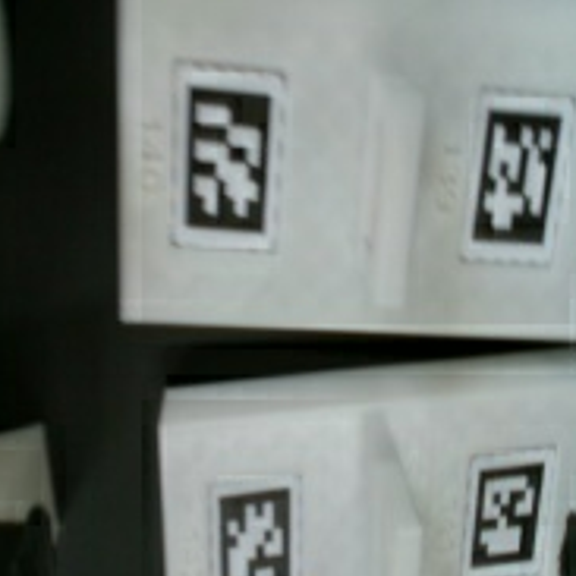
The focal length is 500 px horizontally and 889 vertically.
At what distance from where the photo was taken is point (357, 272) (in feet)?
0.423

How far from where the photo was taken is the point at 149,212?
11.9 centimetres

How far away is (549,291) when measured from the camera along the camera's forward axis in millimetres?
137

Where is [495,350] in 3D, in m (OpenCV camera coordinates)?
(0.062, 0.011, 0.151)

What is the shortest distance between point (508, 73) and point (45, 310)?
124mm

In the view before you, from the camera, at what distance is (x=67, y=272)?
13.1cm

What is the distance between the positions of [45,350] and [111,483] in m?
0.029

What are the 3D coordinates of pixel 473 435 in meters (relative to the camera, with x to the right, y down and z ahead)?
(0.053, 0.024, 0.144)

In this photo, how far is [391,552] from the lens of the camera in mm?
128

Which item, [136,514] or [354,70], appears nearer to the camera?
[354,70]

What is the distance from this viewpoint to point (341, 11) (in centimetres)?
11.7

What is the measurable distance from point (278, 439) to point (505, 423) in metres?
0.065

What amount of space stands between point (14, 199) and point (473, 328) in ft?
0.402

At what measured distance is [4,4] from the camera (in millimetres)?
117

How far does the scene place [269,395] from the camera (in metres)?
0.140

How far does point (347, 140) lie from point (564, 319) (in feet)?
0.225

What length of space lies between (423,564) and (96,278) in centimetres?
10.6

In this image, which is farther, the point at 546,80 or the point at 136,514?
the point at 136,514

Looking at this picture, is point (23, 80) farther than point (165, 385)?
No

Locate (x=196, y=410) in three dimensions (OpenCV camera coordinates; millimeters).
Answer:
(-25, 19, 135)

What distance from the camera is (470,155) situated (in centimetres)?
12.8
